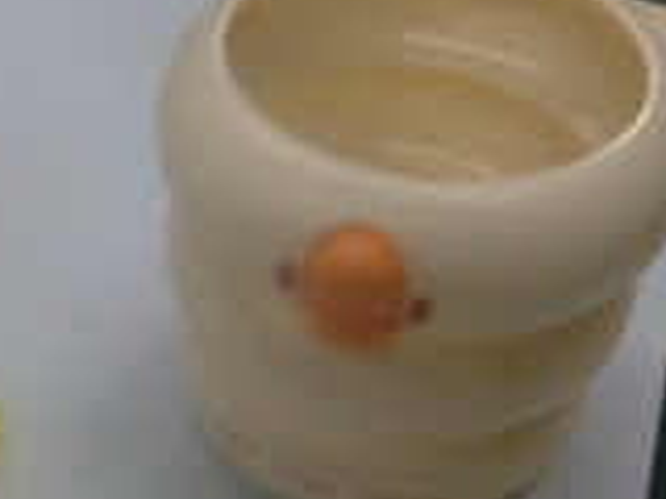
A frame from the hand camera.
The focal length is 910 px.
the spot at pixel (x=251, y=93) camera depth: 19cm.
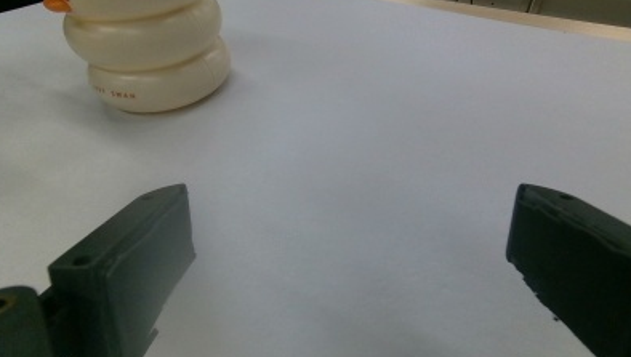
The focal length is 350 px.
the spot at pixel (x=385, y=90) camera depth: 26cm.
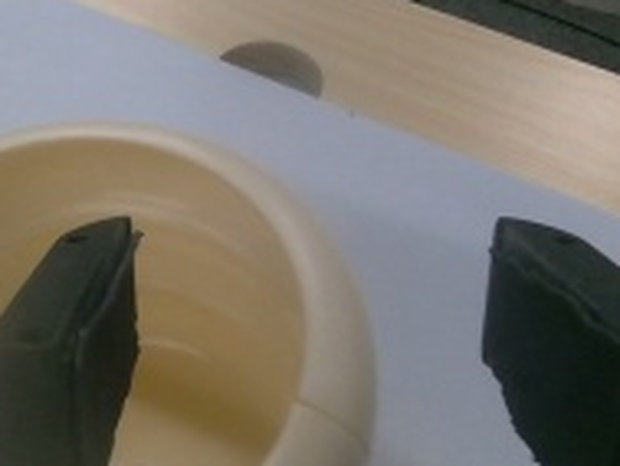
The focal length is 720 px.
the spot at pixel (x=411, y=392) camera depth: 21cm.
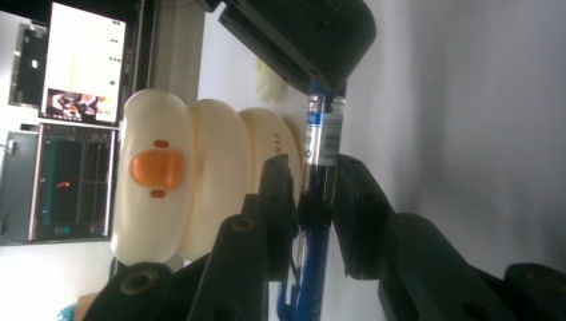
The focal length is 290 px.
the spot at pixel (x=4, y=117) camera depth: 262cm.
